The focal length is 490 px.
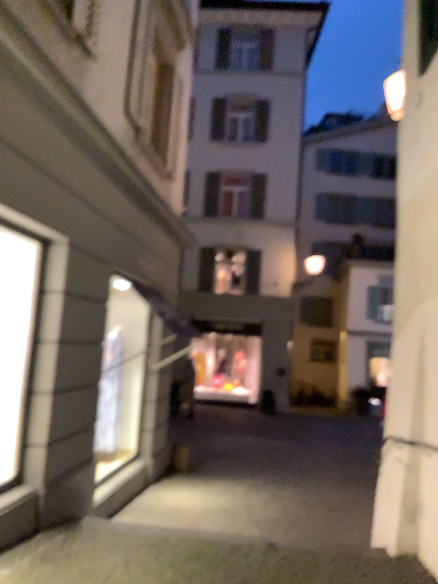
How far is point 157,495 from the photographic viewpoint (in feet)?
15.7

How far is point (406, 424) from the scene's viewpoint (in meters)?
4.16

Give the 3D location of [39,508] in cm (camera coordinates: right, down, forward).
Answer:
(-137, 171, 379)

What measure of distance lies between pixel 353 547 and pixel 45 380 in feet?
8.98

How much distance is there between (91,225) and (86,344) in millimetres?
1051

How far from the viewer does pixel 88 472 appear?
14.3 feet

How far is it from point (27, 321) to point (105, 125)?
1932 mm

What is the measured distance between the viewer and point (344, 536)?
4.04 m

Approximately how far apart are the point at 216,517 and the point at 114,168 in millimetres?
3286

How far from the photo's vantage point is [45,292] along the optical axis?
4.04 m

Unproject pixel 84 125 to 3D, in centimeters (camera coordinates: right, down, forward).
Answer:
(-106, -127, 393)

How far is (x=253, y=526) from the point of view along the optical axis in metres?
4.05

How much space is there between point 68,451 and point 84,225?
1.91 m

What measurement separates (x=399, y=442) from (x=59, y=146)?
3616mm

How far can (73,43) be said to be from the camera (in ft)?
12.9

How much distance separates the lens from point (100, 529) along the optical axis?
3781mm

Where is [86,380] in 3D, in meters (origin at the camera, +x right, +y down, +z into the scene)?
(-1.16, 0.84, 4.38)

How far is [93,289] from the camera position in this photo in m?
4.52
